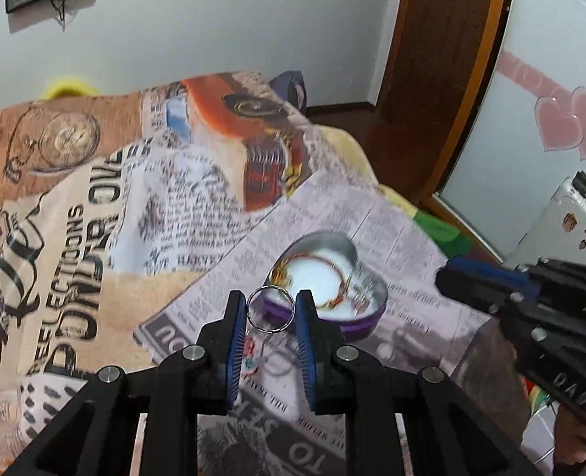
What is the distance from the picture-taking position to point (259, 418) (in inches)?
6.55

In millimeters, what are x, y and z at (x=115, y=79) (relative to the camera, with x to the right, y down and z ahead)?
(-804, -729, 950)

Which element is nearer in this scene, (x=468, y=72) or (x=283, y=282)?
(x=283, y=282)

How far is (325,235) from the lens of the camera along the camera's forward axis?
266mm

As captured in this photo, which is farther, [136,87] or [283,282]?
[136,87]

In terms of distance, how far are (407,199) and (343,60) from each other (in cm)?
107.6

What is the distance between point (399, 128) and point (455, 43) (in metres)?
0.83

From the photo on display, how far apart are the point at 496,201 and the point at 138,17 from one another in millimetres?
1751

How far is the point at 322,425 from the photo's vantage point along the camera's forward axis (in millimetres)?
165

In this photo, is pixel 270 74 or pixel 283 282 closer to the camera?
pixel 283 282

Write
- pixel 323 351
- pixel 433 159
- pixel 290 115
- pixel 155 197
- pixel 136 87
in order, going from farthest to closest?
pixel 433 159, pixel 136 87, pixel 290 115, pixel 155 197, pixel 323 351

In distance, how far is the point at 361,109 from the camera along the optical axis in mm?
2112

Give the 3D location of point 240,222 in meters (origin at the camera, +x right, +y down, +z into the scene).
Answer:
(-0.058, -0.017, 0.308)

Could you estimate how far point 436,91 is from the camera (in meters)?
1.53

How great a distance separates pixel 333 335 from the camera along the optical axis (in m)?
0.09

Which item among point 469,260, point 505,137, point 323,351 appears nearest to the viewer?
point 323,351

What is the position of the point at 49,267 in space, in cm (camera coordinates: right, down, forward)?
(-24.3, 3.2, 20.3)

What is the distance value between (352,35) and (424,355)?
198.8 centimetres

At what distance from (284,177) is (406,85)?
1875mm

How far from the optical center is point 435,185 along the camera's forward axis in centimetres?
119.2

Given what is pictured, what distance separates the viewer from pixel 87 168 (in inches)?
10.82

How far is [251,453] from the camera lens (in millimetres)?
142

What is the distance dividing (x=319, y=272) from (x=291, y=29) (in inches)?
62.52
